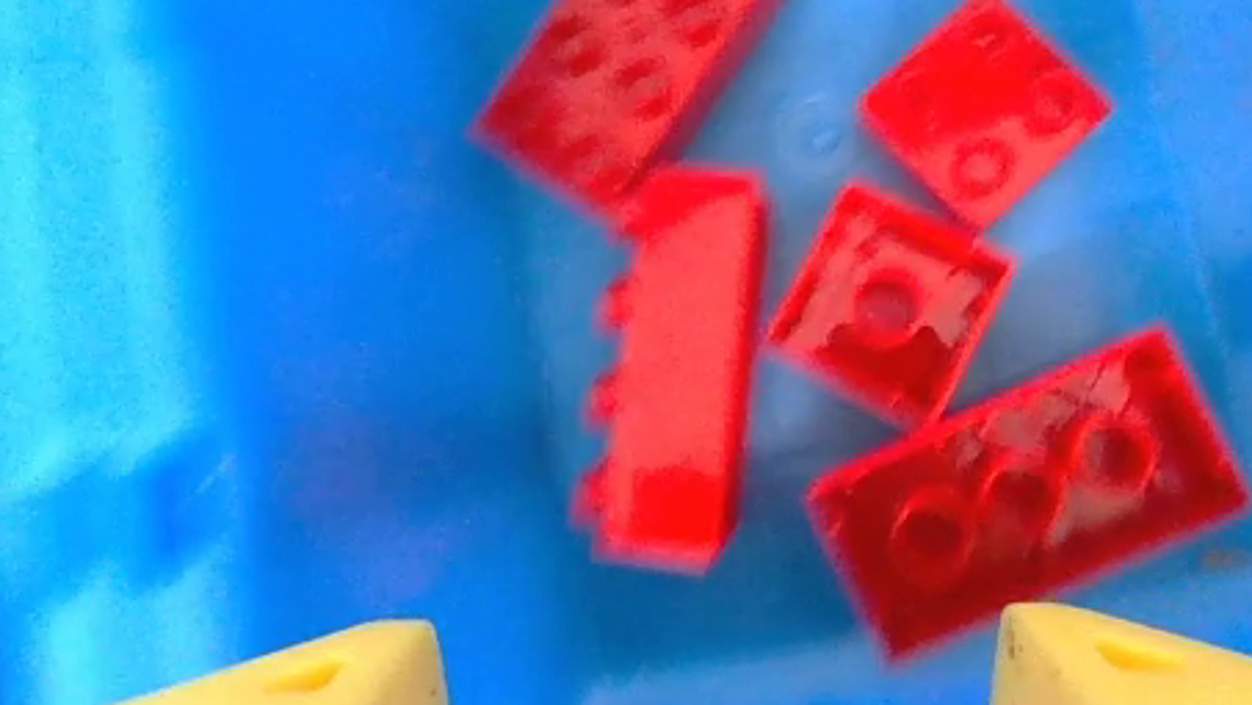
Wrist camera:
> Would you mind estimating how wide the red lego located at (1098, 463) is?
0.033 m
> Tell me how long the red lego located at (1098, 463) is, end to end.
0.065 m
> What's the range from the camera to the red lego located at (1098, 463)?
0.176 m
